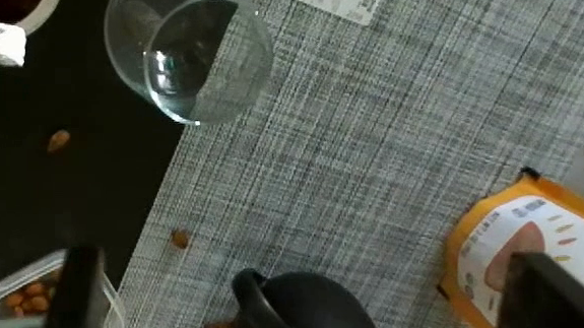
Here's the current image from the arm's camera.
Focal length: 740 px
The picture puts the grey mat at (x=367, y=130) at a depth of 22.3 in.
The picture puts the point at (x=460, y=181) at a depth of 24.2 in.
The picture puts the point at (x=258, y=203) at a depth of 22.0 in.
